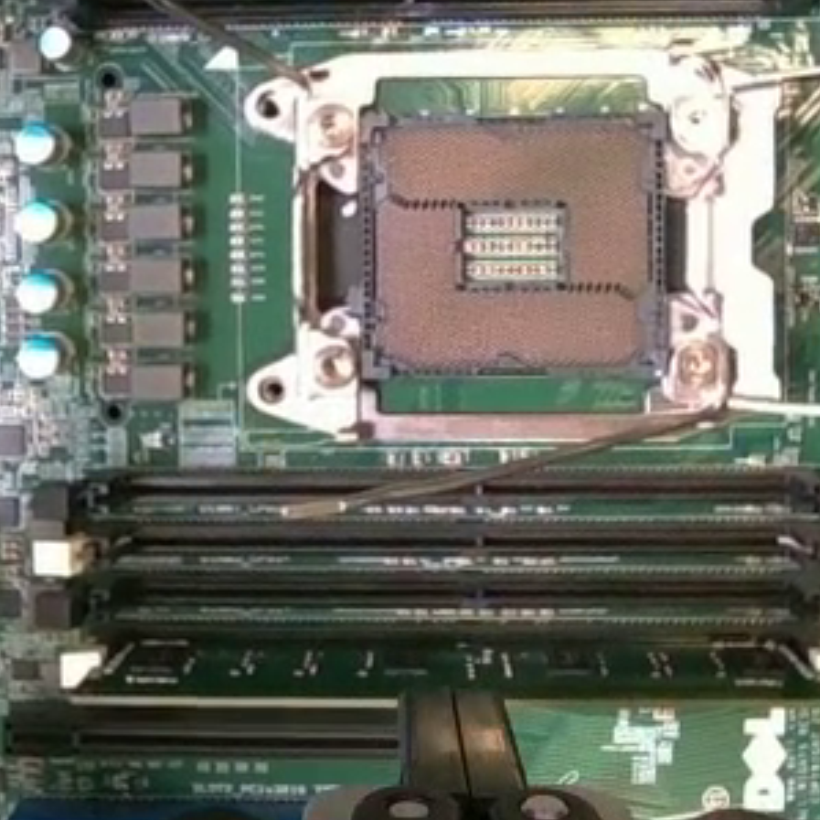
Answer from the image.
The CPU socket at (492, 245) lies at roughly 212mm from the camera.
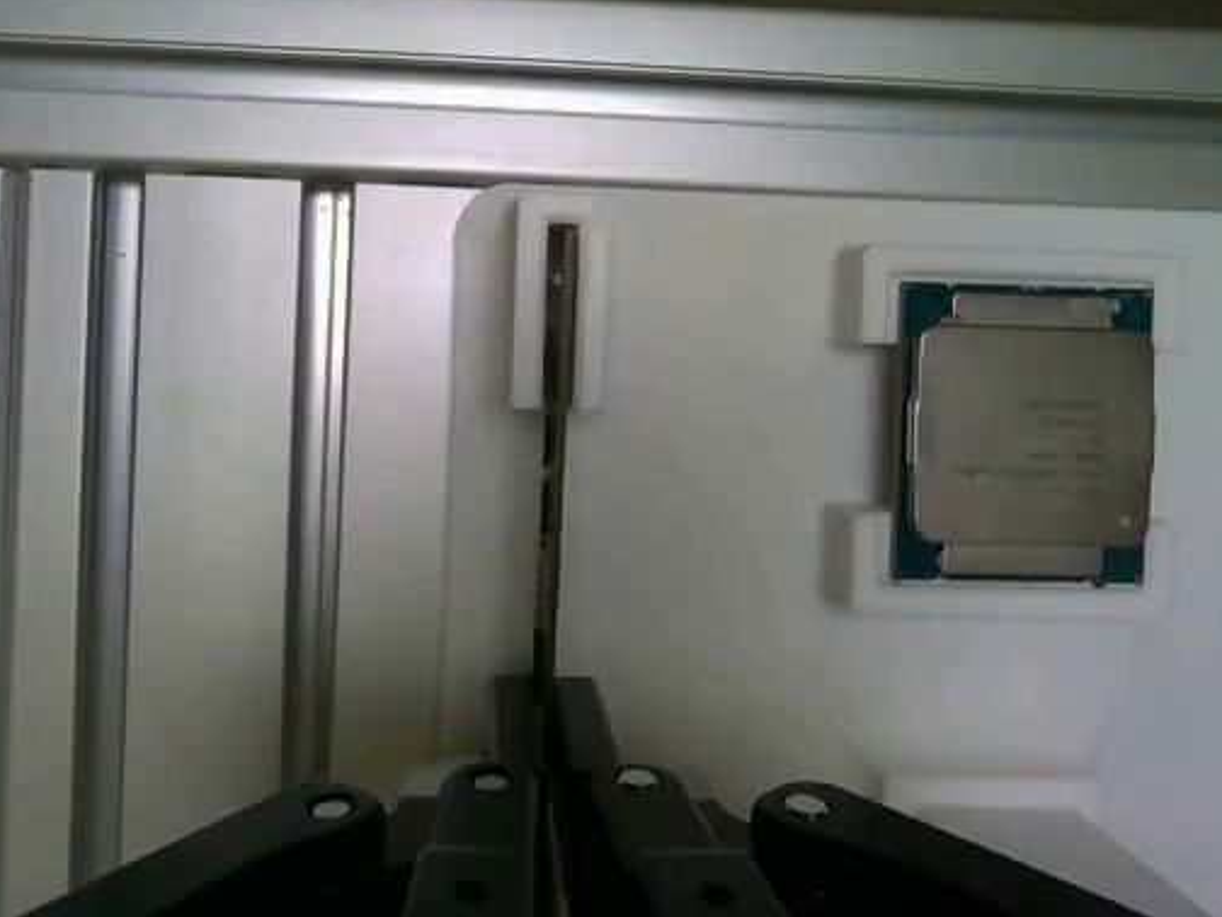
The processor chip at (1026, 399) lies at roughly 163mm from the camera.
